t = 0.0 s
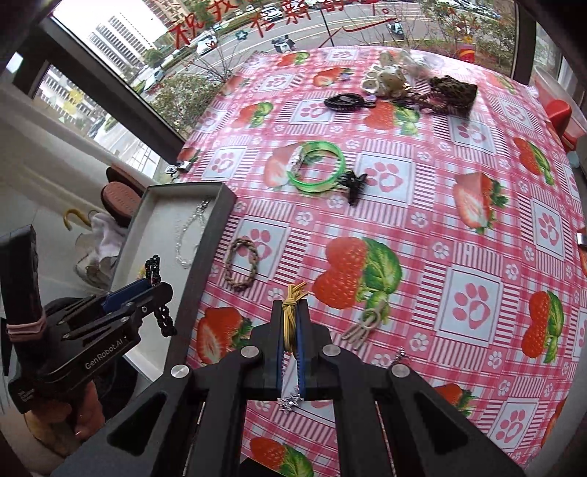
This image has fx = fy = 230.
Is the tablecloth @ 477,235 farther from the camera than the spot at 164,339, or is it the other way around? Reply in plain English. The spot at 164,339, it's more distant.
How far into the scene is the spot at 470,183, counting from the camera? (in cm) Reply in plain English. 19.8 cm from the camera.
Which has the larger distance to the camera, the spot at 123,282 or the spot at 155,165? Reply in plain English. The farther one is the spot at 155,165.
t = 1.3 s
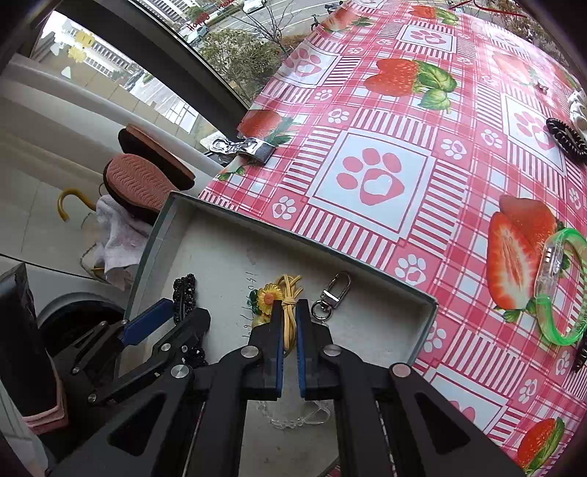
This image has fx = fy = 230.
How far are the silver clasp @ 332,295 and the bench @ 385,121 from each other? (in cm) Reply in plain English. Roughly 13.8 cm in a straight line.
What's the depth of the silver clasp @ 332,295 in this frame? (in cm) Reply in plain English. The depth is 12.7 cm.
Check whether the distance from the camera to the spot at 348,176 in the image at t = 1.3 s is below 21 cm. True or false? true
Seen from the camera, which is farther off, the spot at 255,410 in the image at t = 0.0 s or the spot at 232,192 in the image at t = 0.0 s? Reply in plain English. Looks like the spot at 232,192 in the image at t = 0.0 s.
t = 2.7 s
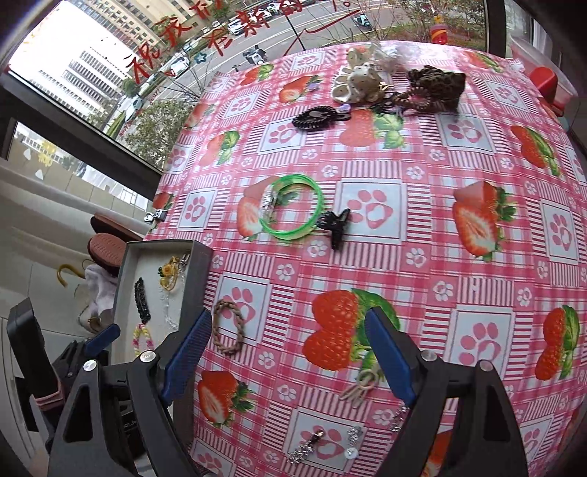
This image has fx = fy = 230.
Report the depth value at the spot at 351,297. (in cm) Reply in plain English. About 20.0 cm from the camera.
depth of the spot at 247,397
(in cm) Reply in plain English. Roughly 21.0 cm from the viewpoint.
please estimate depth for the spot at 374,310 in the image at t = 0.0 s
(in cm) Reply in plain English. Looks like 19.6 cm.
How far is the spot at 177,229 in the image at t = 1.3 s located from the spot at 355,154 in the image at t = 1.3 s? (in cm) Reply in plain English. Around 16.8 cm.
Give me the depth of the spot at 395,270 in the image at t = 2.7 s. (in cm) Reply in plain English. Close to 18.9 cm.
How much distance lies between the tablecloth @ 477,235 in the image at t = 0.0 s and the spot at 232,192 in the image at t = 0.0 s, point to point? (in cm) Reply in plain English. Somewhere around 31.5 cm.
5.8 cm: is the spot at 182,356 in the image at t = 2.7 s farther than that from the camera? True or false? true
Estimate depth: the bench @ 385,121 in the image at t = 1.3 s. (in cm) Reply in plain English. Close to 14.3 cm.
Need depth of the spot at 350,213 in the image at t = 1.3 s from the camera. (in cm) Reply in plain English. Maybe 14.2 cm.
